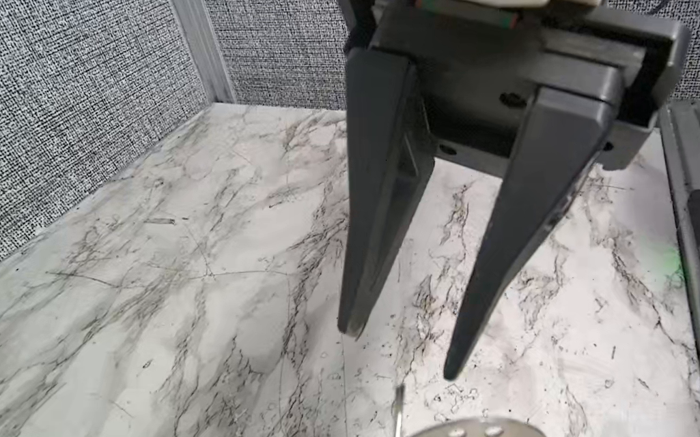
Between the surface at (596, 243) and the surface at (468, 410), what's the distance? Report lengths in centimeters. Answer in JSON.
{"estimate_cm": 20.8}
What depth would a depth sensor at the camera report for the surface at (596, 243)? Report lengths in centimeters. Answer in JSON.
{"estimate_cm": 42.0}
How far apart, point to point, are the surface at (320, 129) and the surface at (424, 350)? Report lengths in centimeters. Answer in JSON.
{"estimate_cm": 40.7}
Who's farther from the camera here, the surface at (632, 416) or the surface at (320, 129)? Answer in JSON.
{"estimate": "surface at (320, 129)"}
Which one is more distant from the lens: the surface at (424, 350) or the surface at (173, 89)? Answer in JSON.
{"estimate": "surface at (173, 89)"}
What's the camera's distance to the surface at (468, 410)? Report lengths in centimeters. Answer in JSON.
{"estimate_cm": 32.3}
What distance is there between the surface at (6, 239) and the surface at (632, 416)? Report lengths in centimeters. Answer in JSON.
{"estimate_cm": 69.6}
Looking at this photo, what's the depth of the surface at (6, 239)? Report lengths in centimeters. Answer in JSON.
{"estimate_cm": 60.8}
